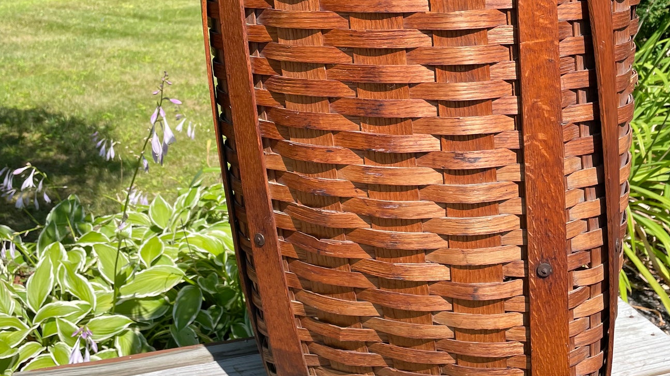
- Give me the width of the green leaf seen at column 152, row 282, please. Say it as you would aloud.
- three inches
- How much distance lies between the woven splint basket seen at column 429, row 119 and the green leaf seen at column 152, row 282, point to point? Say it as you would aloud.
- thirty-two inches
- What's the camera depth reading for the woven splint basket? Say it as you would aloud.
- thirty-three inches
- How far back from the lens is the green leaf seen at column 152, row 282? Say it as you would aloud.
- sixty inches
